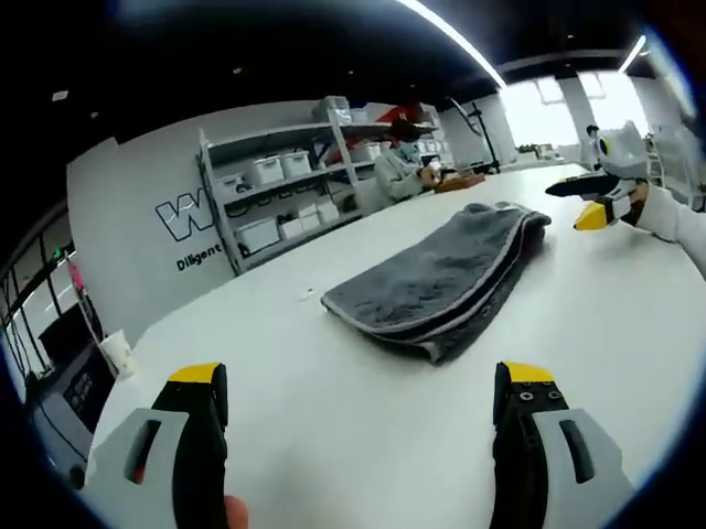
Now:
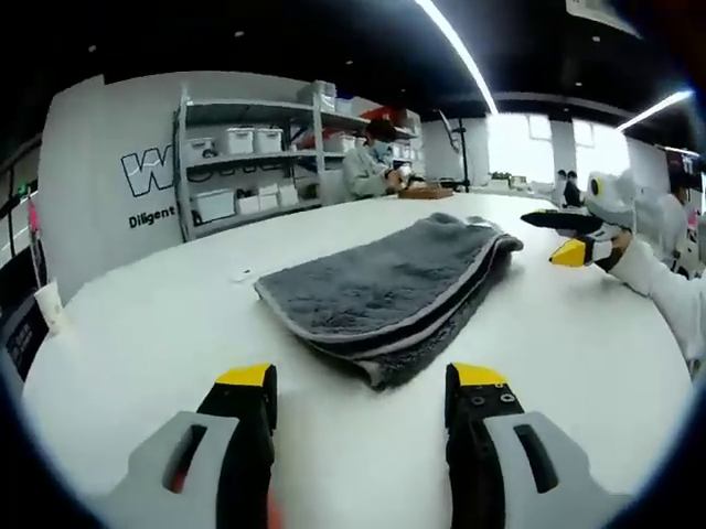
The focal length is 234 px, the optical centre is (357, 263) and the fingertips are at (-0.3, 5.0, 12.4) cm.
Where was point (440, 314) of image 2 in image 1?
[481, 295]
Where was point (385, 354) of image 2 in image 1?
[439, 334]
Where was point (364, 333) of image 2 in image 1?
[420, 319]
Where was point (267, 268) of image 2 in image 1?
[327, 283]
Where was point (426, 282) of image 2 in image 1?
[465, 271]
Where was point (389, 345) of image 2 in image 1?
[442, 326]
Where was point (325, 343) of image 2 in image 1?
[390, 333]
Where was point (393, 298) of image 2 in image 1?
[440, 289]
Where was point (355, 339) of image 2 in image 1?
[413, 326]
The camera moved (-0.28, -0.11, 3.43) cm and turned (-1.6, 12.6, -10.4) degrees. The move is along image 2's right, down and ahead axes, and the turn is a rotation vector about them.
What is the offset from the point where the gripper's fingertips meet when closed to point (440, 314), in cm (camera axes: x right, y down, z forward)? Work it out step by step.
In image 1: (481, 295)
Lens distortion: too large to triangulate
Depth by eye ≈ 16.0 cm
Right of the camera ≈ 6.1 cm
Down from the camera ≈ 3.7 cm
From the fingertips = (right, down, depth) − fingertips = (6.1, 3.7, 16.0) − (-0.3, 5.0, 12.4) = (6.4, -1.3, 3.6) cm
Would the fingertips close on that exact spot? no
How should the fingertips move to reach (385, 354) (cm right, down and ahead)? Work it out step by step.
In image 1: (439, 334)
Lens distortion: small
With the camera's turn undone = (439, 334) rotated by (1.6, -12.6, 10.4) degrees = (372, 332)
Disparity in y = 332 − 354 = -22 px
Pixels from centre = 332 − 263 = 69 px
Depth = (focal length × move down − pixels from centre × move ahead) / disparity = (234 × (-0.11) − 69 × 3.43) / (-22) = (-25.74 − 236.67) / (-22) = -262.41 / (-22) = 11.9 cm
Right of the camera ≈ 1.6 cm
Down from the camera ≈ 5.0 cm
From the fingertips = (right, down, depth) − fingertips = (1.6, 5.0, 11.9) − (-0.3, 5.0, 12.4) = (1.9, 0.0, -0.5) cm
Would the fingertips close on that exact spot? yes
